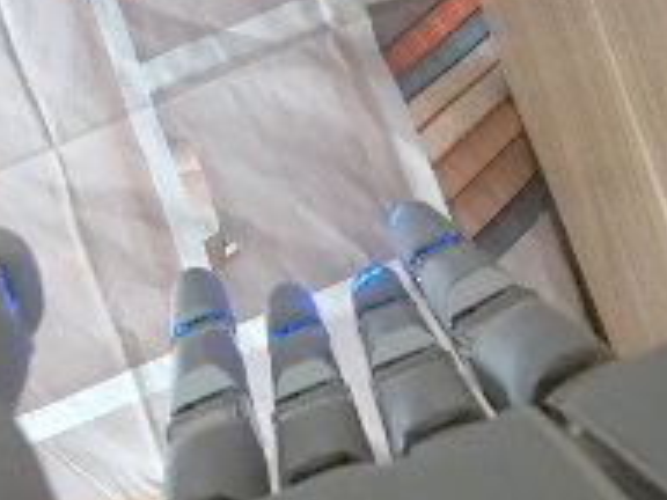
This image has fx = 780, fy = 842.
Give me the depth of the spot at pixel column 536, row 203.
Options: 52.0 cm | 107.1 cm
52.0 cm

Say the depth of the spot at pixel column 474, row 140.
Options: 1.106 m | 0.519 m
0.519 m

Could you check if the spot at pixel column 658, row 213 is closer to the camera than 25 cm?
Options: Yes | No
No

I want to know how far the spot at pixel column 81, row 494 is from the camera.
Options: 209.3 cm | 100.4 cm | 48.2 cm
48.2 cm

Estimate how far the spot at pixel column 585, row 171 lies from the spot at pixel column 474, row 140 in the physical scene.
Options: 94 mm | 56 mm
94 mm

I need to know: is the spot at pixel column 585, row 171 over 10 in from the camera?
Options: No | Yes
Yes

